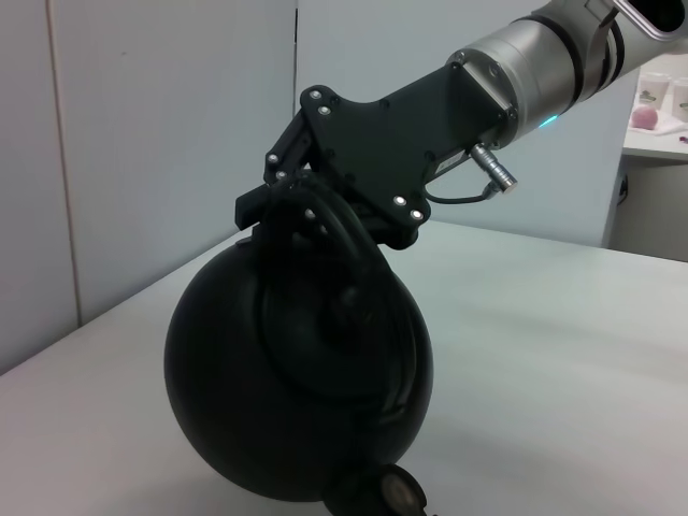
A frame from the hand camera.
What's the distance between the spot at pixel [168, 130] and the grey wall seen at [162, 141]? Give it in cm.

roughly 1.2 cm

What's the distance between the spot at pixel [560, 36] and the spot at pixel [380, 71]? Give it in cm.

roughly 48.8 cm

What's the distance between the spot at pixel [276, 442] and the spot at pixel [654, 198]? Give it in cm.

roughly 193.2 cm

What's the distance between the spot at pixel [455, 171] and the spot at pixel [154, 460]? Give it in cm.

roughly 53.7 cm

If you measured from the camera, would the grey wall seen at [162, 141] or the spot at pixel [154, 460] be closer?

the spot at pixel [154, 460]

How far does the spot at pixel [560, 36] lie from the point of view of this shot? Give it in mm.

roughly 324 mm

